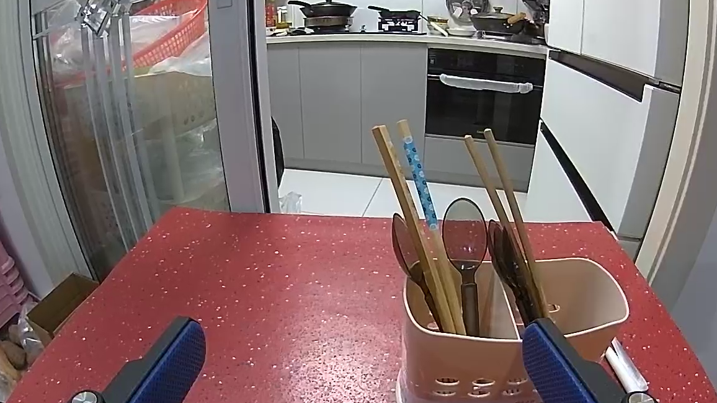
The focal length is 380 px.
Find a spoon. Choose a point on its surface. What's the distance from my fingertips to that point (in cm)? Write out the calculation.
Where the fingertips would meet: pixel (363, 309), depth ≈ 13.1 cm
Spoon: pixel (464, 226), depth ≈ 26.6 cm
Forward = object depth − fingertip depth = 26.6 − 13.1 = 13.5 cm
Right of the fingertips ≈ 7.2 cm
Down from the fingertips ≈ -2.3 cm
Distance = √(forward² + right² + down²) = √(13.5² + 7.2² + (-2.3)²) = 15.5 cm
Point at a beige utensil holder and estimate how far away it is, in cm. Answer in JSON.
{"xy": [460, 386], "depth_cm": 23.3}
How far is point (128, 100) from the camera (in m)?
0.64
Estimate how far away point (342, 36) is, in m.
1.85
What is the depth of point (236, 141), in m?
0.58
